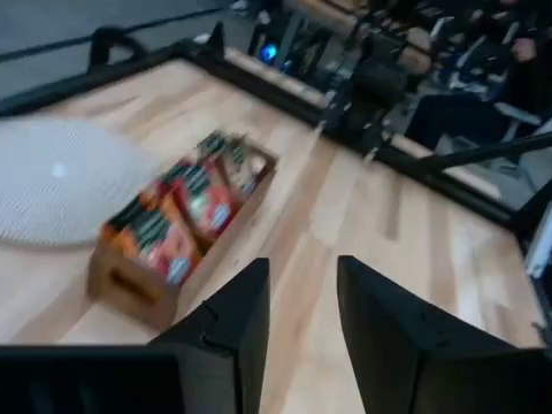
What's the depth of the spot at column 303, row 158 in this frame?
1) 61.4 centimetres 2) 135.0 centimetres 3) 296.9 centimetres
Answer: 1
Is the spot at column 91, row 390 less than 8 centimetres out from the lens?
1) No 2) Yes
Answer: 2
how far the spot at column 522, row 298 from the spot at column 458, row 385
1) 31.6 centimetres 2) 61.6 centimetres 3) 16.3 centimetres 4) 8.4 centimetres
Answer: 2
